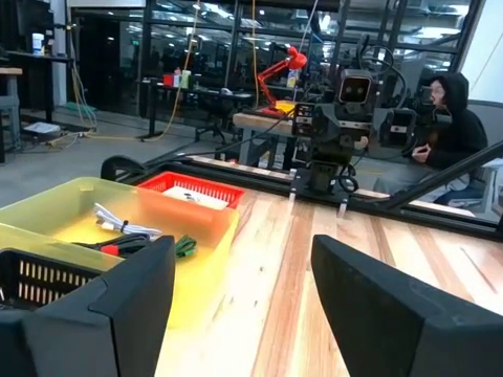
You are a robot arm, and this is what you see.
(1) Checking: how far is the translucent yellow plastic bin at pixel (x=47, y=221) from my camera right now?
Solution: Around 456 mm
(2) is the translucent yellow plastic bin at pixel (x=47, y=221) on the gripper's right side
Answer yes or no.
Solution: No
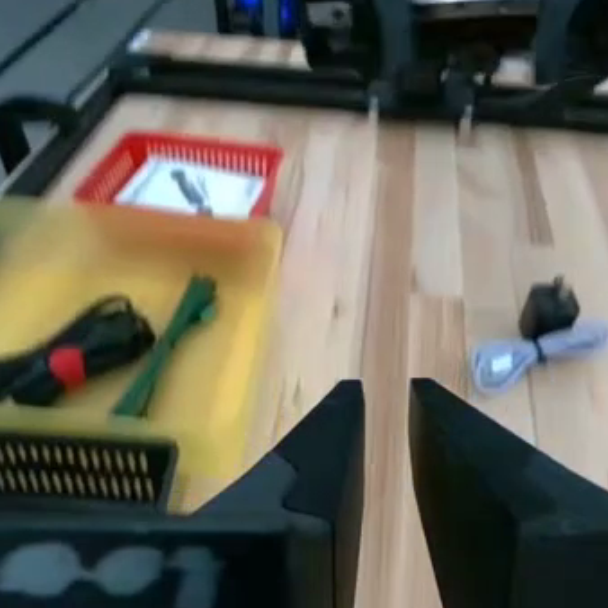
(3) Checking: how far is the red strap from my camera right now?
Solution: Around 382 mm
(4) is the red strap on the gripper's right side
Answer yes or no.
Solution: No
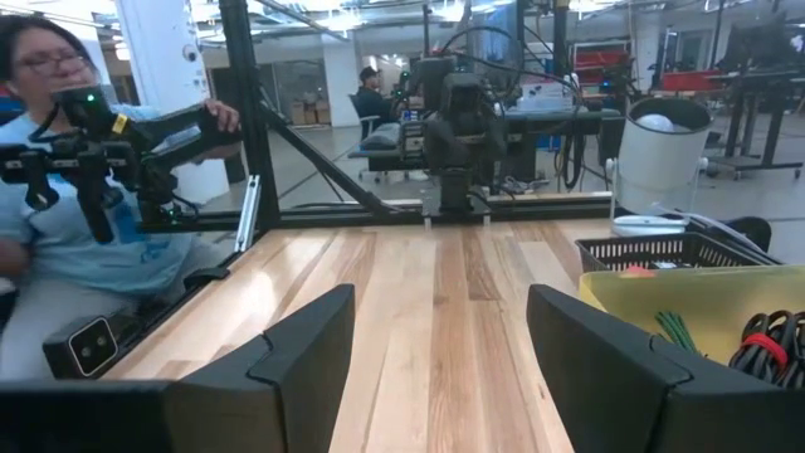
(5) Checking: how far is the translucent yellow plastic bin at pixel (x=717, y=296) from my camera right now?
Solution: Around 391 mm
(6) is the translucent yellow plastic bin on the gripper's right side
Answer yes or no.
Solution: Yes
